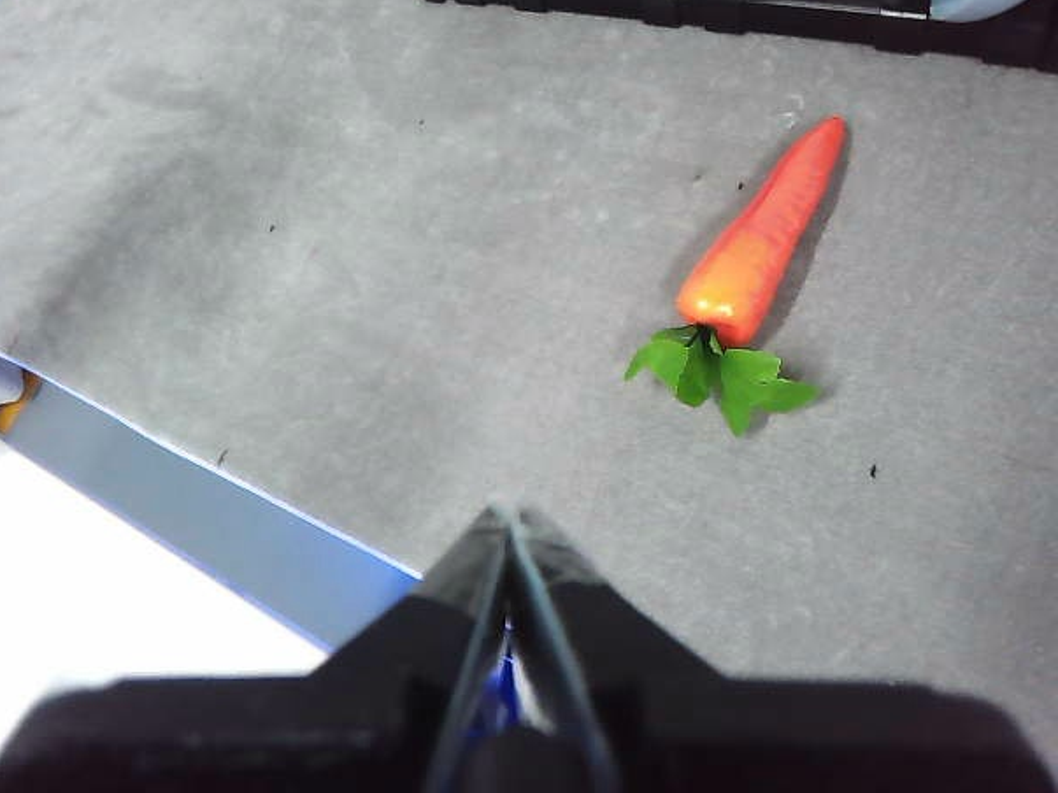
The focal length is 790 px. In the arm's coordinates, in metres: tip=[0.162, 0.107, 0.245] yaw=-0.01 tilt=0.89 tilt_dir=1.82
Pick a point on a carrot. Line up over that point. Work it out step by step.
Carrot: at (729, 292)
Going straight down, the gripper lands at: (674, 680)
Gap right in the image: about 0.045 m
Gap up in the image: about 0.162 m
Image right, in the arm's axes = (cos(yaw), sin(yaw)) = (cos(-0.01), sin(-0.01)) = (1.000, -0.010)
Image up, in the arm's axes = (-sin(yaw), cos(yaw)) = (0.010, 1.000)
Move = gap right * image right + gap up * image up = 0.045 * (1.000, -0.010) + 0.162 * (0.010, 1.000) = (0.047, 0.162) m
Target = tip + move = (0.162, 0.107) + (0.047, 0.162) = (0.209, 0.269) m
Length of the move = sqrt(0.047^2 + 0.162^2) = 0.169 m
Already lined up (within 0.02 m)? 0.169 >= 0.02, so no
